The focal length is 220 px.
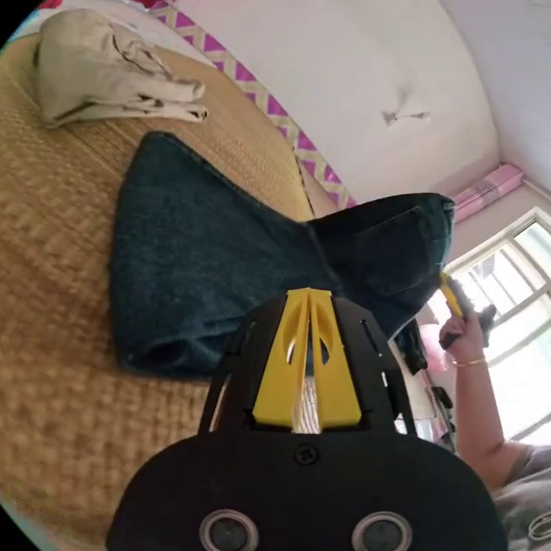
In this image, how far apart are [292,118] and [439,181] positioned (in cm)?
178.2

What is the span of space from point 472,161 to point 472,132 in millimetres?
380

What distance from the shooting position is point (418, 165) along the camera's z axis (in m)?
1.824

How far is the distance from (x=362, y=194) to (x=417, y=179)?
0.684m

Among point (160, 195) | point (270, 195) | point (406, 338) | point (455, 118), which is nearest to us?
point (160, 195)

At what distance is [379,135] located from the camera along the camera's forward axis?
167.4cm

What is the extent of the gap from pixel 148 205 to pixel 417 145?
2486 millimetres

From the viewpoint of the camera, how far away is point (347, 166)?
1.939 meters

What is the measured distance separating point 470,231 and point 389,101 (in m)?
1.639

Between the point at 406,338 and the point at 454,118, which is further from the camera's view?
the point at 454,118

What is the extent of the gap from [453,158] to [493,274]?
1.388m

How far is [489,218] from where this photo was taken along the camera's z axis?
1594 millimetres

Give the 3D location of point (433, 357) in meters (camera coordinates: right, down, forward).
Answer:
(1.039, 0.549, 1.118)

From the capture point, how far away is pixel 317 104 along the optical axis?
5.047 feet

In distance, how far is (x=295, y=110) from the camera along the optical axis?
1.588 meters

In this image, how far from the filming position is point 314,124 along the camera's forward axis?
5.490ft

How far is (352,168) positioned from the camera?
194.7 cm

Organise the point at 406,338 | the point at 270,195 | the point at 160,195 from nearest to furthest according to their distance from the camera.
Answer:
1. the point at 160,195
2. the point at 270,195
3. the point at 406,338

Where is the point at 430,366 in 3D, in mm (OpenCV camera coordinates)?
(1028, 619, 1125)

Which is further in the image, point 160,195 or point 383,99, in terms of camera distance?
point 383,99

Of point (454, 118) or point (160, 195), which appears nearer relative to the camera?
point (160, 195)

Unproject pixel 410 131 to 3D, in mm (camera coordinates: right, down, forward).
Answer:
(1260, -1470, 1588)

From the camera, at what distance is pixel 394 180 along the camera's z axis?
1.987 meters
